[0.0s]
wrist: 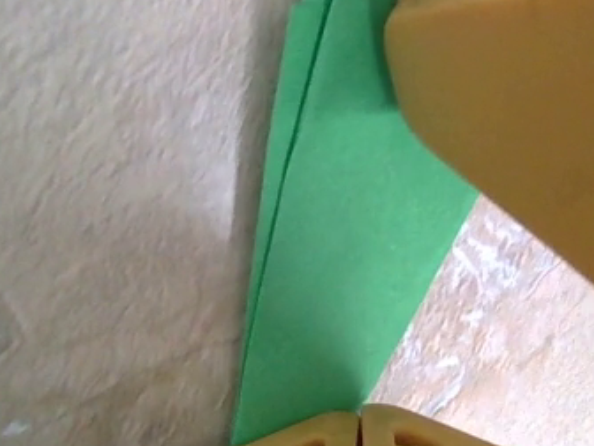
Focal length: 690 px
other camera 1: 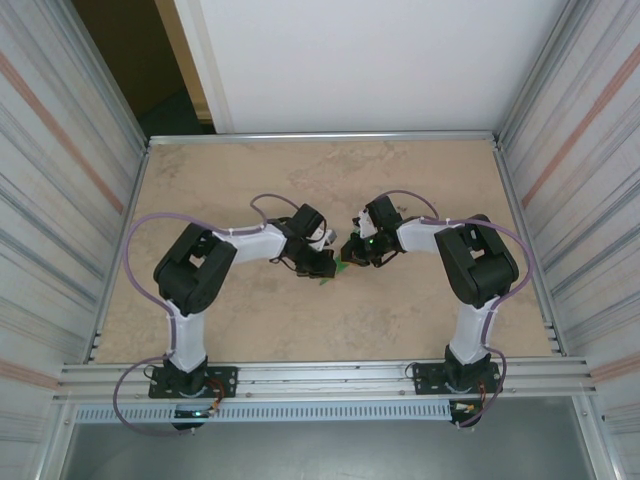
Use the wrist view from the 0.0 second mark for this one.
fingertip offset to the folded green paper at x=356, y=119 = Right: 0.0 cm, up: 4.4 cm, forward: 0.5 cm
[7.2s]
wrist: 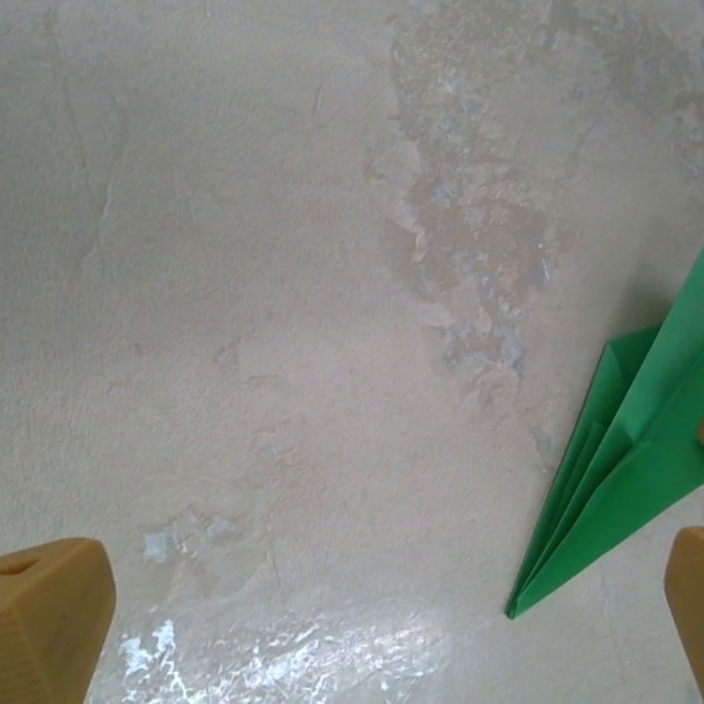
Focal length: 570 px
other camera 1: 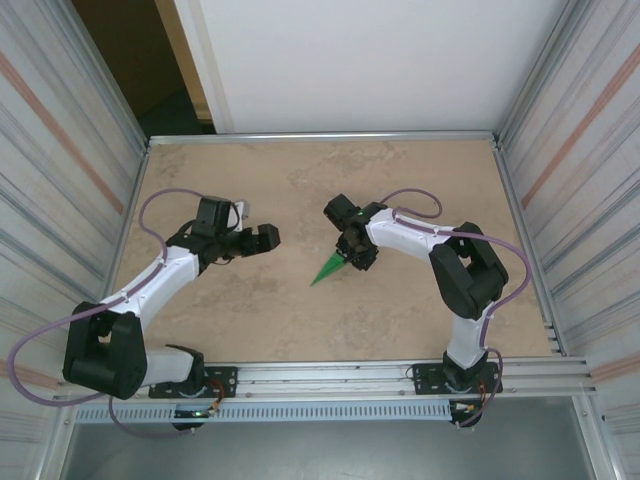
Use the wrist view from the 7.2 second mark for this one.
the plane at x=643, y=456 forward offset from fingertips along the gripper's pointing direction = 15.1 cm
